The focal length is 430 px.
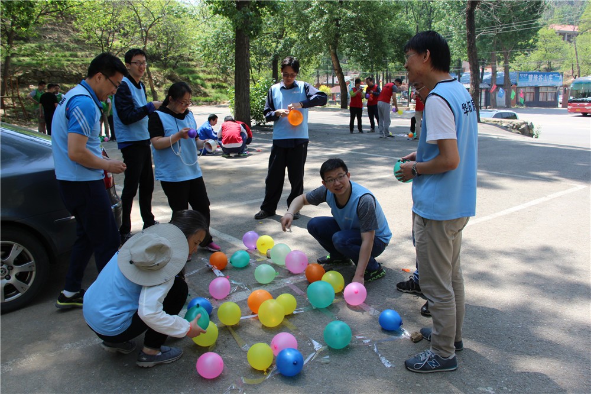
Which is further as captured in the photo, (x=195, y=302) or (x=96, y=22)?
(x=96, y=22)

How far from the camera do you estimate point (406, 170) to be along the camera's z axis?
2.64 metres

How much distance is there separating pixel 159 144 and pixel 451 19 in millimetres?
46624

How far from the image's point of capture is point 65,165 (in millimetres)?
3223

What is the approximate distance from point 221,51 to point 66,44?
507 inches

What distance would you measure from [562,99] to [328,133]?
181 feet

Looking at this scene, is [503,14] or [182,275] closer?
[182,275]

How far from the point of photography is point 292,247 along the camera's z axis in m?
4.86

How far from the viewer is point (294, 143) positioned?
18.7 feet

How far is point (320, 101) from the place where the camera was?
562 centimetres

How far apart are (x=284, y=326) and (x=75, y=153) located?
1.99 metres

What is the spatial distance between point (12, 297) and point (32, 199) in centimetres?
81

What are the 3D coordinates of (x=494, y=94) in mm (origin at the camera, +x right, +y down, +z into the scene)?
(23413, -12036, 50469)

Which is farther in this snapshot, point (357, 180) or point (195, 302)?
point (357, 180)

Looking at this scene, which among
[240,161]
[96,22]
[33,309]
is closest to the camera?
[33,309]

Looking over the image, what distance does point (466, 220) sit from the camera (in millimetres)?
2586

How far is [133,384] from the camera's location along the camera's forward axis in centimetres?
262

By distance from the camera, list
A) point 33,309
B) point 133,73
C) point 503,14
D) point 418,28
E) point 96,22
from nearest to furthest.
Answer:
point 33,309 → point 133,73 → point 96,22 → point 503,14 → point 418,28

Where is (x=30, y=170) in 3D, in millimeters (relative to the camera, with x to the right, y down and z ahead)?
(-2187, -217, 3547)

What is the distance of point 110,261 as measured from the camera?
108 inches

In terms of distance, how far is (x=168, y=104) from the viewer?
439 cm

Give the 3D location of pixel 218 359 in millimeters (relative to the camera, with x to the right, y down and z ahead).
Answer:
(-469, 991, 2617)

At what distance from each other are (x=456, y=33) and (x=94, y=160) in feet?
156
